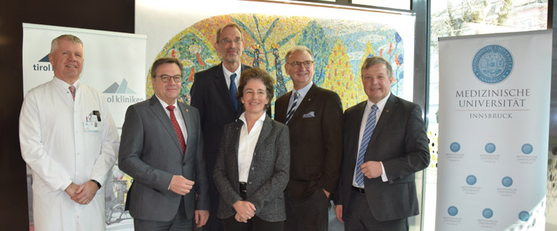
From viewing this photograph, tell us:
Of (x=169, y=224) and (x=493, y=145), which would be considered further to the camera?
(x=493, y=145)

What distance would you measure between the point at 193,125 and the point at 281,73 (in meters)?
2.00

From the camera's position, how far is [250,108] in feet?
8.38

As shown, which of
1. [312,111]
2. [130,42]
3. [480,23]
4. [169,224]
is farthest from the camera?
[480,23]

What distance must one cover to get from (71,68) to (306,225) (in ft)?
6.98

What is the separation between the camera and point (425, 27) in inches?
196

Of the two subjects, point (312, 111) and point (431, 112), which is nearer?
point (312, 111)

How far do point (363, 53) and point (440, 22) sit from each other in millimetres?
1097

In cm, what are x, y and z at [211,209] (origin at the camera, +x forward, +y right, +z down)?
(313, -56, 78)

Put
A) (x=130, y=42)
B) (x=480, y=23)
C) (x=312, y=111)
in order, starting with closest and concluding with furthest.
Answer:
(x=312, y=111) → (x=130, y=42) → (x=480, y=23)

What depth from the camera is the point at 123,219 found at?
3.72 metres

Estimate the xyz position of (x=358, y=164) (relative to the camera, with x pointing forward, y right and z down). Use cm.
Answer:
(291, 62, 38)

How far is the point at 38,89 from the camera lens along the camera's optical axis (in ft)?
9.09

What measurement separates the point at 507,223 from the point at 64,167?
3.53 metres

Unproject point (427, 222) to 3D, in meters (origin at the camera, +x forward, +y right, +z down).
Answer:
(5.02, 1.99, 1.43)

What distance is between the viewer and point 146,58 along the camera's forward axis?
3.98m

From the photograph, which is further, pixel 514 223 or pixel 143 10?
pixel 143 10

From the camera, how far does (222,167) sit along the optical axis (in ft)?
8.45

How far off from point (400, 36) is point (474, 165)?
2194 millimetres

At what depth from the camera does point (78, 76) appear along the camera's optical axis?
2900 millimetres

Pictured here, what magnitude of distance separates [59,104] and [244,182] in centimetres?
152

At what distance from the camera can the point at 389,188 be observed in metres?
2.76

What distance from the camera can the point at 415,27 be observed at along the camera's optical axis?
4.96m
